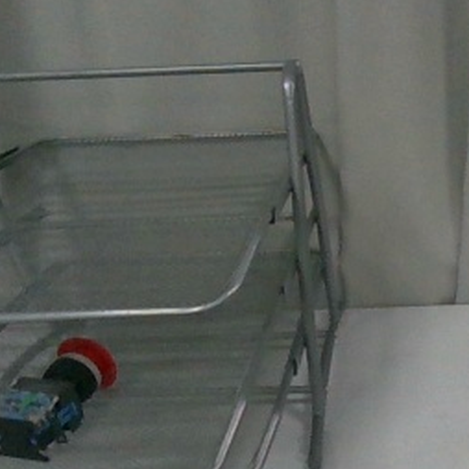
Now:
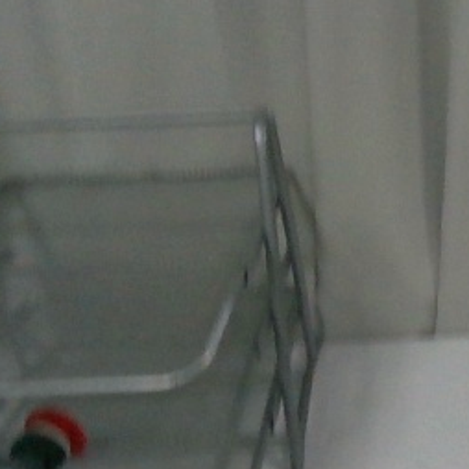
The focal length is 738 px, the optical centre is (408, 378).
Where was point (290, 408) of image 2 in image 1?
[313, 361]
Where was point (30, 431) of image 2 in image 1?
[62, 355]
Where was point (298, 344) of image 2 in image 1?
[321, 304]
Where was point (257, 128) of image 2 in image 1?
[286, 79]
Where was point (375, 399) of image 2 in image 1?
[396, 358]
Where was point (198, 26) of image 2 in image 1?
out of view
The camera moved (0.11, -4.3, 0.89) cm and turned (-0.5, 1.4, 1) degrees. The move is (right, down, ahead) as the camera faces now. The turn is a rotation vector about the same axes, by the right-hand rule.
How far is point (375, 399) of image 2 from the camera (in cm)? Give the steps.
Match in image 1: (396, 358)
Lens distortion: small
With the camera's turn undone = (396, 358) rotated by (0.5, -1.4, -1) degrees = (378, 352)
Parallax in y = 352 - 399 = -47 px
Pixels from centre = 352 - 378 = -26 px
Depth = (focal length * move down - pixels from centre * move ahead) / parallax = (738 * (-4.3) - (-26) * 0.89) / (-47) = (-3173.4 - (-23.14)) / (-47) = -3150.26 / (-47) = 67.0 cm
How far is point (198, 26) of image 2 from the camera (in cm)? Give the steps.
Match in image 1: out of view, so can't triangulate
Depth by eye ~ 55.6 cm
